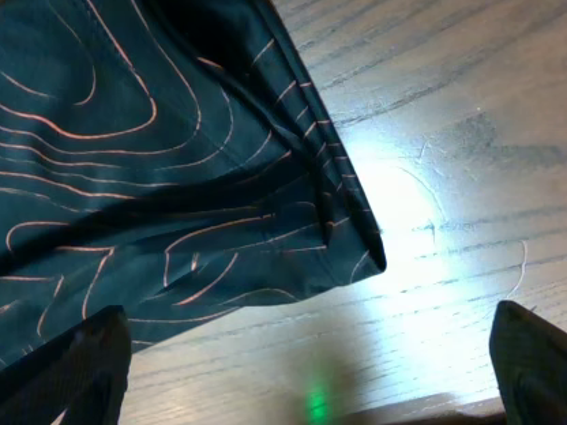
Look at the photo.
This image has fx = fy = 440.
Along the gripper's pointing direction, the patterned cloth at (115, 170) lies ahead of the fingertips by eight centimetres.
The off-center distance of the patterned cloth at (115, 170) from the gripper centerline is seven centimetres left.
